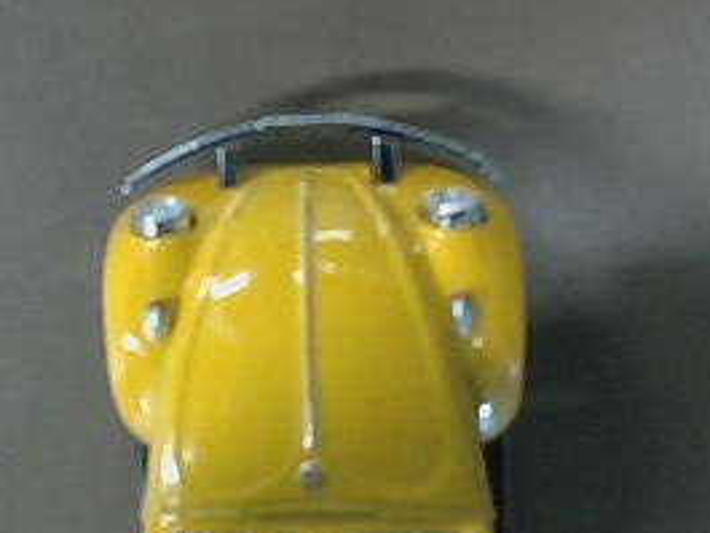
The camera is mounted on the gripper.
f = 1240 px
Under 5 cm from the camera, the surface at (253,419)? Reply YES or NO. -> NO
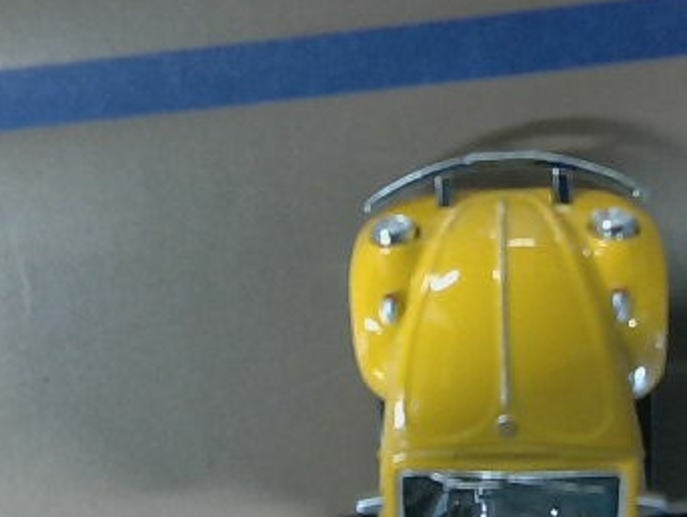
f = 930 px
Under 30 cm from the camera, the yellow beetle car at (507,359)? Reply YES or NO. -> YES
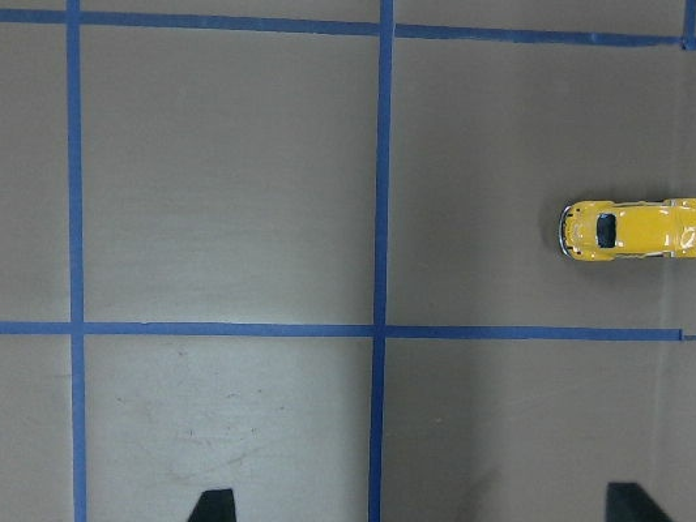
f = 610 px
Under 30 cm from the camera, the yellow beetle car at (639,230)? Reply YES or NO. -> NO
